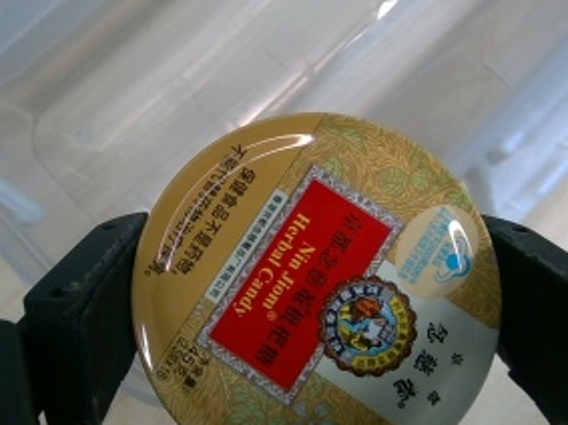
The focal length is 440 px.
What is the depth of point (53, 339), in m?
0.065
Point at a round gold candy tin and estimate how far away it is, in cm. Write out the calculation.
Location: (318, 277)
Edges: (135, 282), (496, 282)
Size in the image = 496 - 135 = 361 px
Physical size ≈ 6.6 cm
Depth = focal length · physical size / size in the image = 440 · 6.6 / 361 = 8.0 cm
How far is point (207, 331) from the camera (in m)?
0.076
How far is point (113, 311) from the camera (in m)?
0.076
